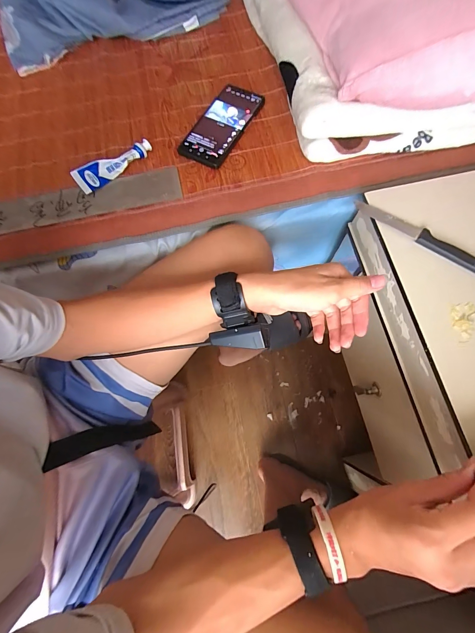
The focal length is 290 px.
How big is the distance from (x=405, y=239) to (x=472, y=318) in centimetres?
12.0

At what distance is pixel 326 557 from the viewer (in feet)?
0.895

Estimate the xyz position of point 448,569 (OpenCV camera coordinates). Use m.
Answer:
(0.158, 0.189, 0.218)

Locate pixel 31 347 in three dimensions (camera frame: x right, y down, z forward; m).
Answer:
(-0.218, 0.032, 0.308)

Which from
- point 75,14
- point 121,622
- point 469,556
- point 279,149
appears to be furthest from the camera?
point 75,14

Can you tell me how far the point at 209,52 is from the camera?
55.7 centimetres

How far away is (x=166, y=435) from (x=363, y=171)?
2.617ft

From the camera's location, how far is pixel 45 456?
0.355 m

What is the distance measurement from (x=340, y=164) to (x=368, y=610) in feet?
2.224

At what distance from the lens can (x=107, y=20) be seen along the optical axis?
55.5cm

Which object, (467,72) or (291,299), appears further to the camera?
(467,72)

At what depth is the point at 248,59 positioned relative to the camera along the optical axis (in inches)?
21.65

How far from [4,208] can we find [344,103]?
0.525 m

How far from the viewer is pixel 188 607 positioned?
0.888 ft

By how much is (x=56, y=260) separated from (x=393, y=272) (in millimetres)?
471

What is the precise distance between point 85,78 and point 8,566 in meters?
0.726

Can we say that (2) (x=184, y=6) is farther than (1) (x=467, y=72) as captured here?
Yes

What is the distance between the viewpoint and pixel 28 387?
32.9 cm

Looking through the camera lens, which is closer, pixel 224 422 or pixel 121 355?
pixel 121 355

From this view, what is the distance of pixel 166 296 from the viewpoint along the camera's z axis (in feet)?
1.091

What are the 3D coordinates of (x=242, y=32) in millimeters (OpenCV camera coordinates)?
(10, -562, 577)

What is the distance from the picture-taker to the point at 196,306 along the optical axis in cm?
33.2

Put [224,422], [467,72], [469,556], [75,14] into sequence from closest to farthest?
[469,556]
[467,72]
[75,14]
[224,422]
